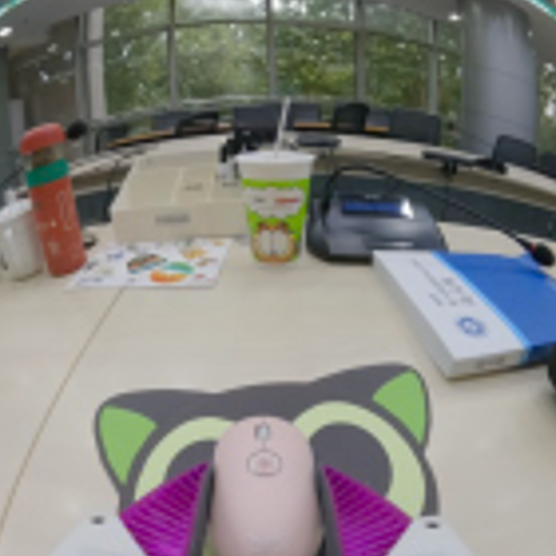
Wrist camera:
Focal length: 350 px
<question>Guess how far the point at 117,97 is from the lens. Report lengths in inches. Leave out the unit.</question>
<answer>170.3</answer>
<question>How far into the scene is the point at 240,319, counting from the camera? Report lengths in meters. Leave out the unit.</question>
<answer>0.336</answer>
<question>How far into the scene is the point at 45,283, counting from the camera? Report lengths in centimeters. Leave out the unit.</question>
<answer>41.8</answer>
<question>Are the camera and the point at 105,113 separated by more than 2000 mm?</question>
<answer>Yes.</answer>
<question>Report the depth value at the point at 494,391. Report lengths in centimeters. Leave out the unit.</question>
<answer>24.5</answer>
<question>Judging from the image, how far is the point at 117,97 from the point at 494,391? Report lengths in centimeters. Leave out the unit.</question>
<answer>564.0</answer>
